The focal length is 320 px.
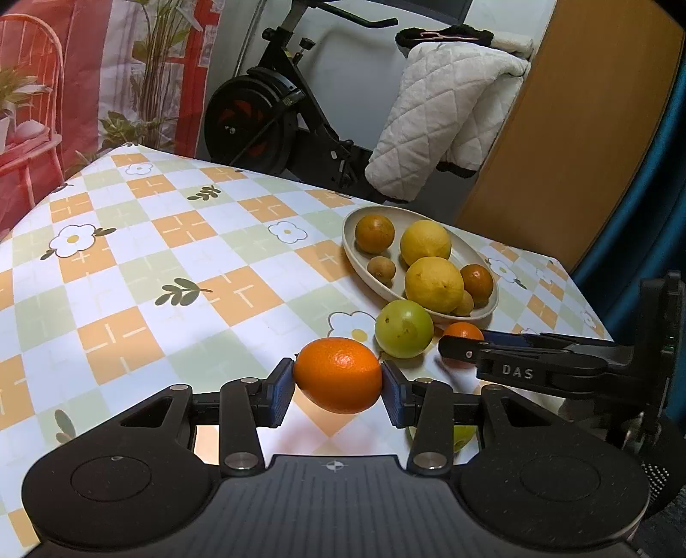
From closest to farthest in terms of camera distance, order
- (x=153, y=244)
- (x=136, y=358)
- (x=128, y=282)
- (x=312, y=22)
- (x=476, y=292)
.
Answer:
(x=136, y=358) → (x=128, y=282) → (x=153, y=244) → (x=476, y=292) → (x=312, y=22)

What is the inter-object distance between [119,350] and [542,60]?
2.586 ft

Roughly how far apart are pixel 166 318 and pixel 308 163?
1.039m

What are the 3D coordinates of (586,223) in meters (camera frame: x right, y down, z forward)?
(0.558, -0.149, 0.539)

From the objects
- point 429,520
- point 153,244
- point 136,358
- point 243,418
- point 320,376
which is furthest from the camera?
point 153,244

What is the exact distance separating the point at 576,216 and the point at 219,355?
28.65 inches

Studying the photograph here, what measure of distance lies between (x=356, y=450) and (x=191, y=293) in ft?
0.577

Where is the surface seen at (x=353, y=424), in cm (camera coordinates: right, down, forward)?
(1.2, 9.2, 20.6)

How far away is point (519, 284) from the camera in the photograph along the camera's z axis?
43.0 centimetres

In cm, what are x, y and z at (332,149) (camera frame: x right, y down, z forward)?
(-0.9, -40.5, 86.0)

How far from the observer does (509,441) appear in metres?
0.060

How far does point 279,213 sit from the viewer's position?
0.376 m

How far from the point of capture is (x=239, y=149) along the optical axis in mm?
1167

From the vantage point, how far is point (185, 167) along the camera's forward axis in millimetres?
403

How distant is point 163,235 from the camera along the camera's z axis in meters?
0.284

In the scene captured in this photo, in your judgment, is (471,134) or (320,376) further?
(471,134)

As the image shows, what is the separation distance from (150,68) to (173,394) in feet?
3.087

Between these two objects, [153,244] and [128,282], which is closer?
[128,282]

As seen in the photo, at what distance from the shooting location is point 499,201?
623mm

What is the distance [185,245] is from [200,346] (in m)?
0.119

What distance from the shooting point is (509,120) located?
522 mm

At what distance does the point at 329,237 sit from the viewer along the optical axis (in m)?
0.365

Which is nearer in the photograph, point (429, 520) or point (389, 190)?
point (429, 520)
